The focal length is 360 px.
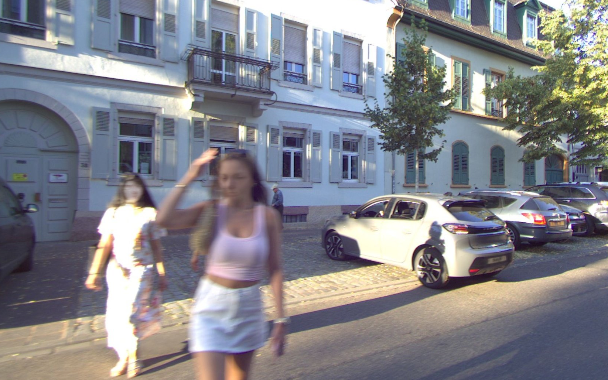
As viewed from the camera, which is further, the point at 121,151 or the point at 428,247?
the point at 121,151

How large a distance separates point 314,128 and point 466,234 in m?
8.99

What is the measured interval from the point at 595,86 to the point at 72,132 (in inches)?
777

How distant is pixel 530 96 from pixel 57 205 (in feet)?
65.4

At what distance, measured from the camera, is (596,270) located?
683cm

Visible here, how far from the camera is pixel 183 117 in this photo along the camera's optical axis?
11331 mm

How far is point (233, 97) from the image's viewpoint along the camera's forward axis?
12095 mm

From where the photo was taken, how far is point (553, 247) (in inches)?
367

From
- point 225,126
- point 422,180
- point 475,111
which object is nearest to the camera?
point 225,126

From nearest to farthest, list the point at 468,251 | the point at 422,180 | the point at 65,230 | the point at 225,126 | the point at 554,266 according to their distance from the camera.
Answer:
the point at 468,251 < the point at 554,266 < the point at 65,230 < the point at 225,126 < the point at 422,180

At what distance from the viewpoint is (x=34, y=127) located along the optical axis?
9745 mm

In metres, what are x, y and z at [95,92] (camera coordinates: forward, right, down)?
(10.15, -5.76, -2.61)

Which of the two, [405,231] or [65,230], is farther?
[65,230]

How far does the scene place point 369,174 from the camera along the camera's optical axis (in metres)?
15.1

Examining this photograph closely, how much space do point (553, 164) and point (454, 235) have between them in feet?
77.6

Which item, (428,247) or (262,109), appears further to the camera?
(262,109)

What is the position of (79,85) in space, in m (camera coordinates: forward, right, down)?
(9.97, -6.10, -2.73)

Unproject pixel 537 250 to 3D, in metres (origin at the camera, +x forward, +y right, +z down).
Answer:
(8.87, 5.75, 1.43)

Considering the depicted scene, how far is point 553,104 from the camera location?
1594cm

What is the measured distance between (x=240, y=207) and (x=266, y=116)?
11185 mm

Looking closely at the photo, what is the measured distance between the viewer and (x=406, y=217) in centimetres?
617

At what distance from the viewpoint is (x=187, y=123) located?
37.4ft

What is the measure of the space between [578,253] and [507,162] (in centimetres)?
1322
